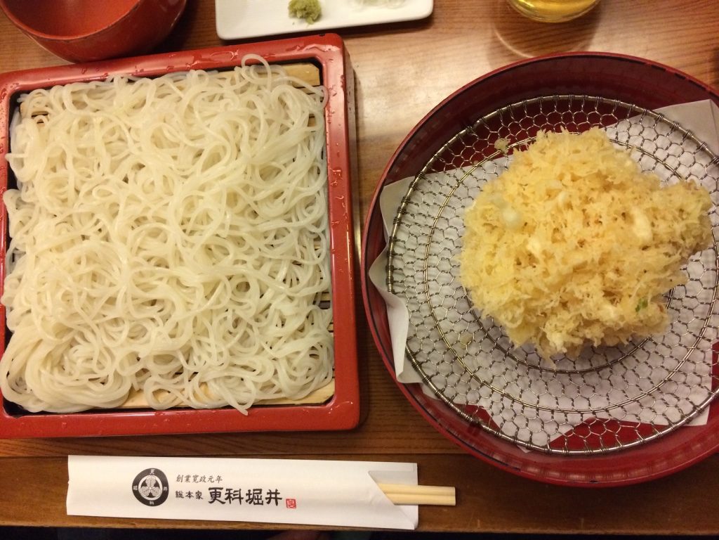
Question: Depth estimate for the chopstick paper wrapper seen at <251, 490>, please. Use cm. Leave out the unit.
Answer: 35.8

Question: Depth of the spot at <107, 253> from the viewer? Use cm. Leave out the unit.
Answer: 36.3

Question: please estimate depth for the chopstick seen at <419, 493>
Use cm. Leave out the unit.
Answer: 34.8

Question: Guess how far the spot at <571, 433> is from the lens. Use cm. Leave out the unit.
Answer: 34.0

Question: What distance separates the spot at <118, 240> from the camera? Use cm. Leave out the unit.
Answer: 36.2

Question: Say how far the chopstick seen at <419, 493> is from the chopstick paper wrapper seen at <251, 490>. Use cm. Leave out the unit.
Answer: 9.3

